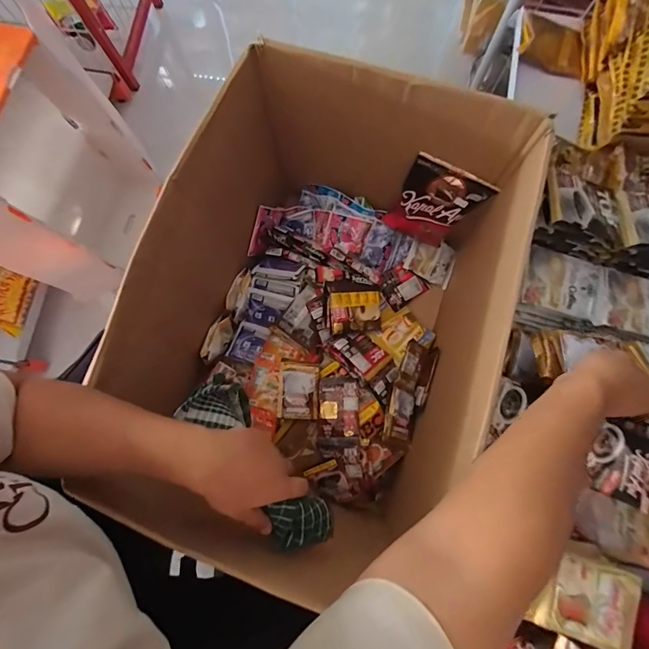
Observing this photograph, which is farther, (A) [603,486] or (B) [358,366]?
(B) [358,366]

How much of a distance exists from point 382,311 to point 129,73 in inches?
46.16

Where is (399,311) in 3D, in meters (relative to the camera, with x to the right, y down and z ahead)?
(0.152, -0.027, 0.735)

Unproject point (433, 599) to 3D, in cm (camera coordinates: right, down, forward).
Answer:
(6.7, 17.0, 22.3)

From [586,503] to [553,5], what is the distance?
86.8 centimetres

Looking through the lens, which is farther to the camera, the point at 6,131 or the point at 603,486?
the point at 6,131

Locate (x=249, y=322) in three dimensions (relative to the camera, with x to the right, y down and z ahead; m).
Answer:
(-0.151, -0.003, 0.728)

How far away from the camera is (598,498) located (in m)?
0.445

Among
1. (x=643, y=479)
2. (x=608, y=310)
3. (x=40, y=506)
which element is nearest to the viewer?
(x=40, y=506)

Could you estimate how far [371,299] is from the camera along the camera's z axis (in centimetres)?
68.2

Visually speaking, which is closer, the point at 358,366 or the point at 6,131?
the point at 358,366

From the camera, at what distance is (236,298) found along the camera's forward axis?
2.291ft

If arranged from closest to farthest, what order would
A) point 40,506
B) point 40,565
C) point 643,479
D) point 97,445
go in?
point 40,565, point 40,506, point 97,445, point 643,479

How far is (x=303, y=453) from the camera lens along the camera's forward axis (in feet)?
2.023

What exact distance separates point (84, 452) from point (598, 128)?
80.2 cm

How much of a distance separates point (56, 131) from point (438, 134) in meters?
0.959

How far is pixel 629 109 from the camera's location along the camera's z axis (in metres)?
0.496

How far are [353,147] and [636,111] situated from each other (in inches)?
15.67

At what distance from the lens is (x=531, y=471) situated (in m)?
0.270

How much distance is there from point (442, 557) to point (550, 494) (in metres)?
0.088

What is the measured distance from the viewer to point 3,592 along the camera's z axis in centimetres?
22.5

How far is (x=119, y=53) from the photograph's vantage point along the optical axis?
1197mm

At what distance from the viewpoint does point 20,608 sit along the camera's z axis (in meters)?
0.226
